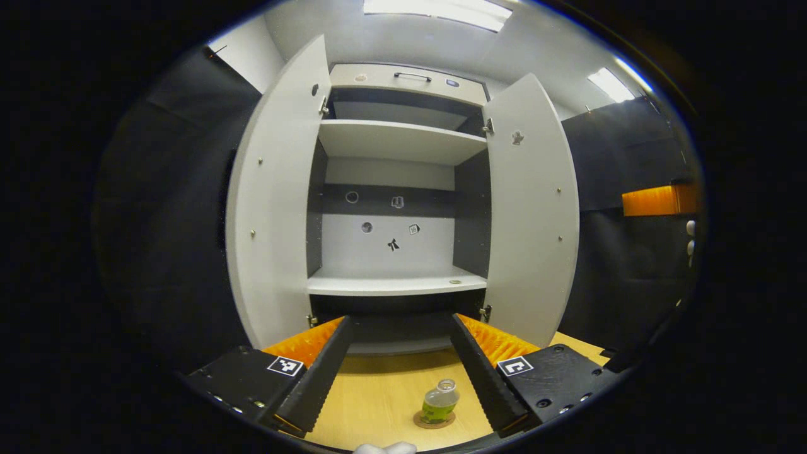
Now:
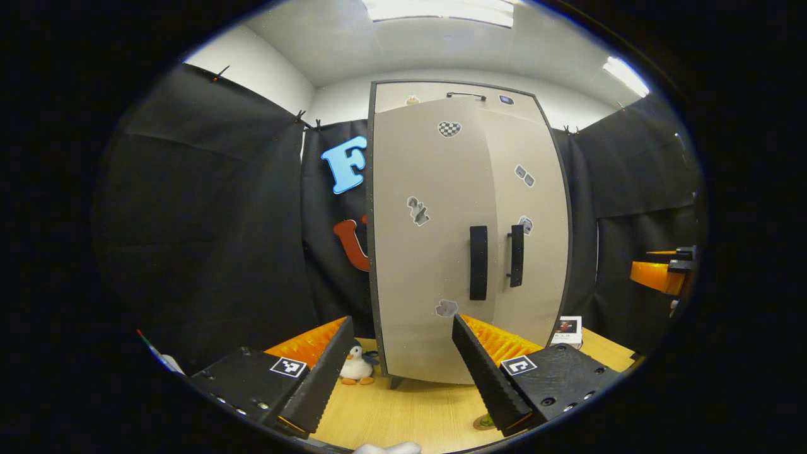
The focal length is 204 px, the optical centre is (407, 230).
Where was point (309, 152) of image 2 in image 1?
hidden
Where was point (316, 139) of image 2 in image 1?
hidden
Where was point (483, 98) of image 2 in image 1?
[428, 80]
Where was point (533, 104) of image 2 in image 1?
[479, 90]
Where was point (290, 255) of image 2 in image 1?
hidden
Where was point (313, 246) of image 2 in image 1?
hidden
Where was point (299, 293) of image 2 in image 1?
hidden
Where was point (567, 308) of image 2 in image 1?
hidden
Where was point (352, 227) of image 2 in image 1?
hidden
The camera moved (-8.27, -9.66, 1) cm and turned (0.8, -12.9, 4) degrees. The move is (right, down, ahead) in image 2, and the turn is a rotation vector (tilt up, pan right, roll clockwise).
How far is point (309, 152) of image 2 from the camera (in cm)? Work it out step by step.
Same point in image 1: hidden, so can't triangulate
Depth: about 95.9 cm
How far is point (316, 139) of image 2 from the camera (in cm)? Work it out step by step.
Same point in image 1: hidden, so can't triangulate
Depth: about 96.7 cm
